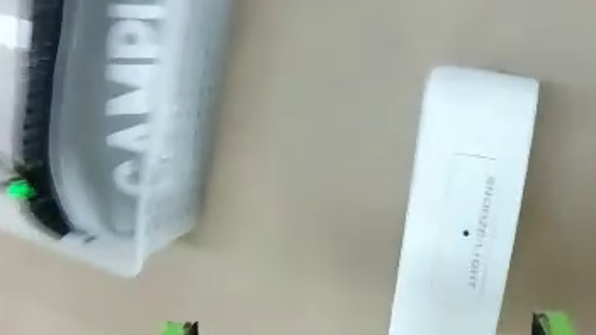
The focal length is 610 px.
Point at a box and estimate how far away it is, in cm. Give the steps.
Location: (471, 215)
Endpoints: (406, 209), (517, 226)
Size in the image = √((517 - 406)² + (226 - 209)²) = 112 px
Actual size ≈ 4.7 cm
Distance = focal length · actual size / size in the image = 610 · 4.7 / 112 = 25.6 cm
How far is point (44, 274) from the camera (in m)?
0.42
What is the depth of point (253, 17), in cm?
35.1
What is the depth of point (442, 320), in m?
0.26
